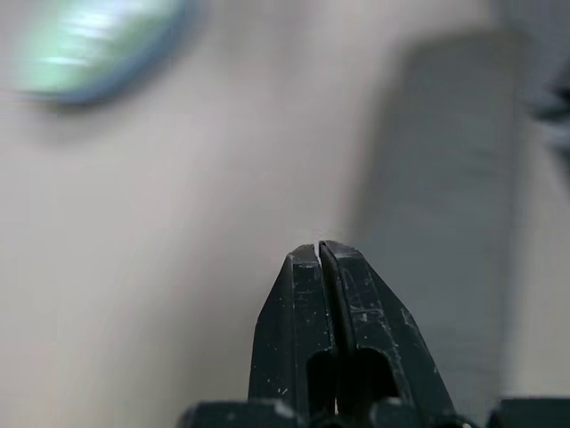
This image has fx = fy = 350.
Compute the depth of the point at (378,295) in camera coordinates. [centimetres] 6.9
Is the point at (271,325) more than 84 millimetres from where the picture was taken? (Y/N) N
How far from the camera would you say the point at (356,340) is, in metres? 0.061
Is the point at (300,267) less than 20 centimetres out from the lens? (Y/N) Y
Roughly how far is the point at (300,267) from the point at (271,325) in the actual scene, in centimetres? 1.6
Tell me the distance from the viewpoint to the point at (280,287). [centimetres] 7.5
